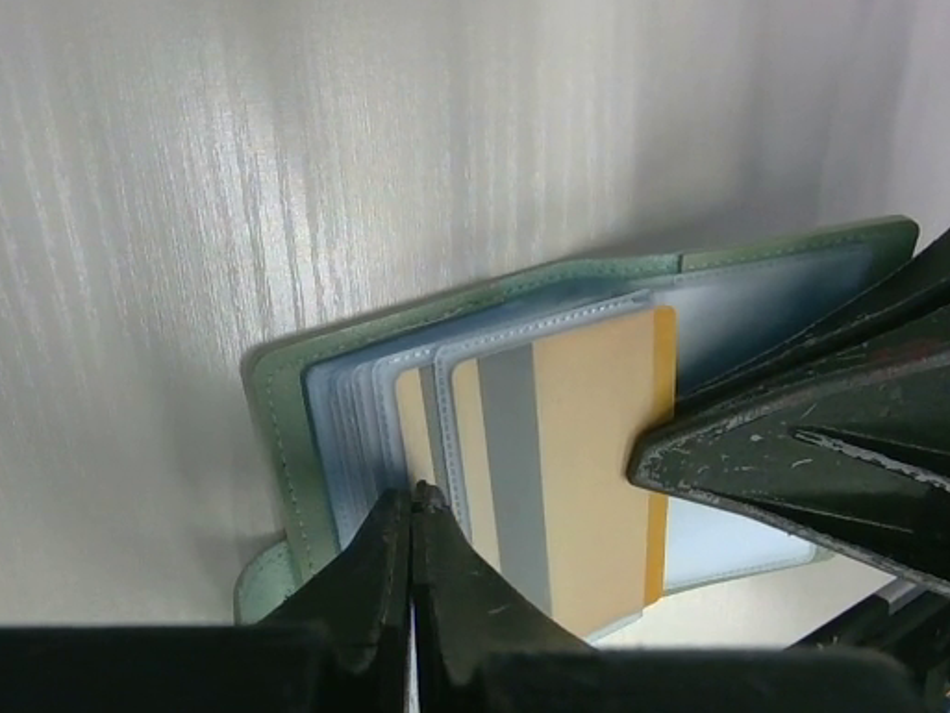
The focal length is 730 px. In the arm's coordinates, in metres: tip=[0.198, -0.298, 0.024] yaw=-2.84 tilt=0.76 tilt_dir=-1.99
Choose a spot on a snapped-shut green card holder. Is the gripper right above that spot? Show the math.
Snapped-shut green card holder: at (276, 367)
Spot straight below the gripper: (379, 480)
Gap right in the picture ≈ -0.023 m
Gap up in the picture ≈ 0.030 m
Picture right, in the arm's axes = (cos(yaw), sin(yaw)) = (cos(-2.84), sin(-2.84)) = (-0.955, -0.297)
Picture up, in the arm's axes = (-sin(yaw), cos(yaw)) = (0.297, -0.955)
Move = gap right × picture right + gap up × picture up = -0.023 × (-0.955, -0.297) + 0.030 × (0.297, -0.955) = (0.031, -0.022) m
Goal = tip + move = (0.198, -0.298) + (0.031, -0.022) = (0.229, -0.320) m
Length of the move = √(0.031² + (-0.022)²) = 0.038 m
Lined up (within 0.02 m)? 0.038 ≥ 0.02, so no
